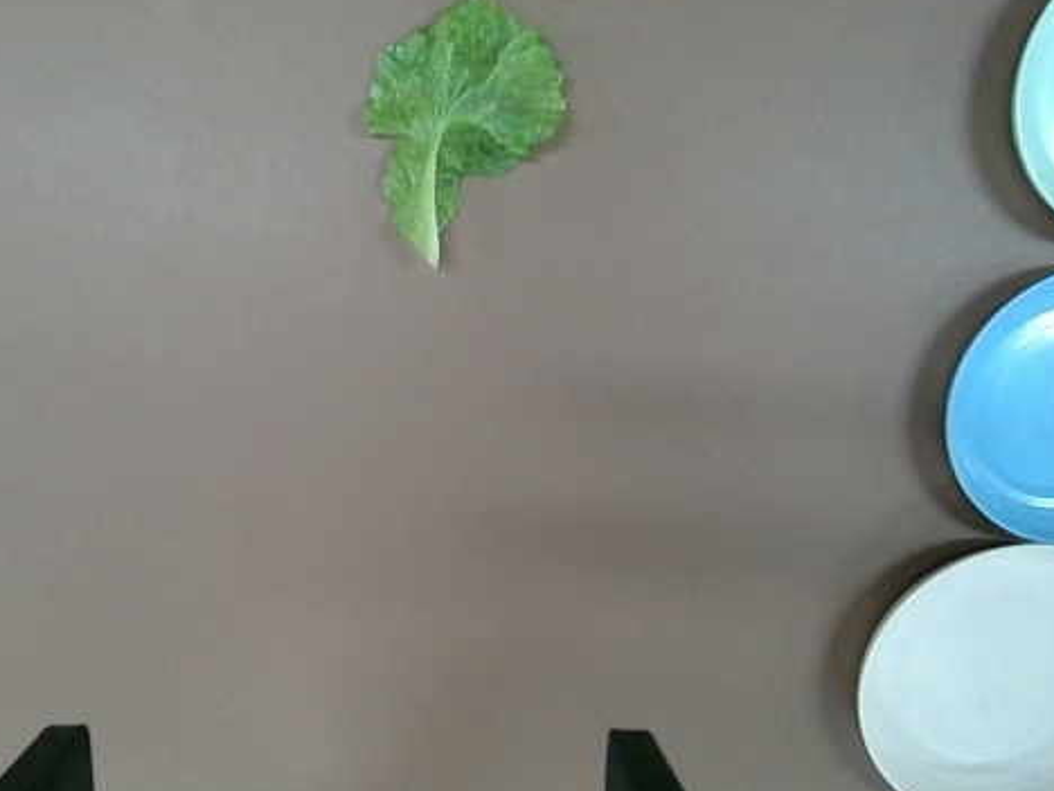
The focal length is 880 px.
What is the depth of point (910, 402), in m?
0.623
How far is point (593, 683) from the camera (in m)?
0.677
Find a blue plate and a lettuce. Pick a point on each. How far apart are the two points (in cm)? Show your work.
Blue plate: at (1034, 384), depth ≈ 60.7 cm
Lettuce: at (465, 100), depth ≈ 57.3 cm
Gap in the image plane ≈ 44.3 cm
Depth gap = 60.7 − 57.3 = 3.4 cm
Distance = √(gap in the image plane² + depth gap²) = √(44.3² + 3.4²) = 44.4 cm
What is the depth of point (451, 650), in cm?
67.4
